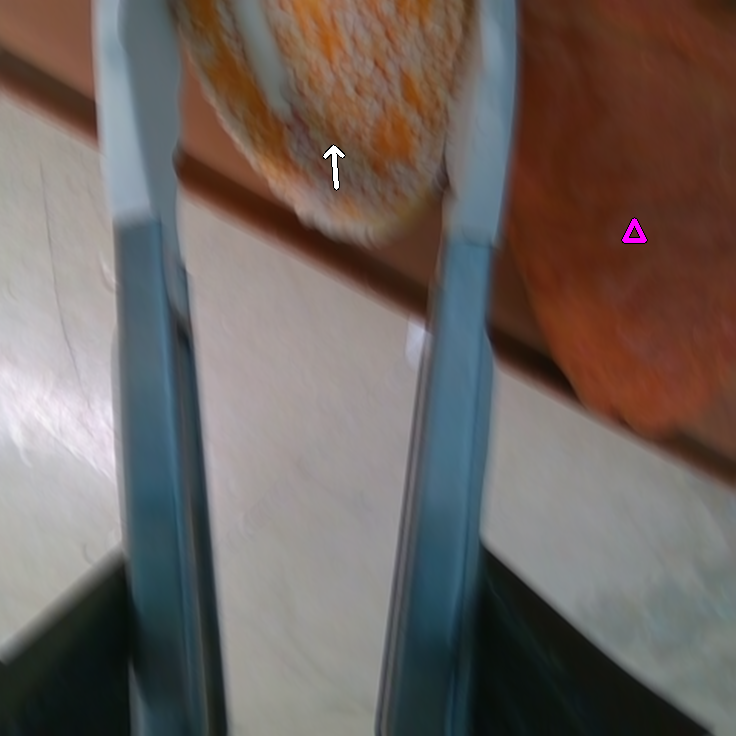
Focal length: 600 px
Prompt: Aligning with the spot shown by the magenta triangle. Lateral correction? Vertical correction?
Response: Shift 76 mm to the right and 36 mm up.

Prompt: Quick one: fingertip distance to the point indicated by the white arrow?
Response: 88 mm away.

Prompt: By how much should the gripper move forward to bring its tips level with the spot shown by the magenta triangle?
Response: Approximately 69 mm.

